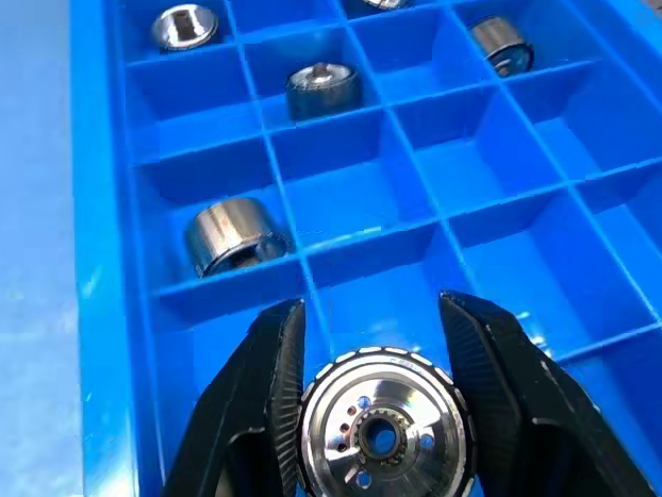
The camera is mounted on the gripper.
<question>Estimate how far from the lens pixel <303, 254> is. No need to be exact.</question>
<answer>6 inches</answer>
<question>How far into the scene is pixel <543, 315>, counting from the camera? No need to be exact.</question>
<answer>6 inches</answer>
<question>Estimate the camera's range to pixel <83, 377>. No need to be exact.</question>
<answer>4 inches</answer>
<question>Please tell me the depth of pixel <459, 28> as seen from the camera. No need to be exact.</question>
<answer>8 inches</answer>
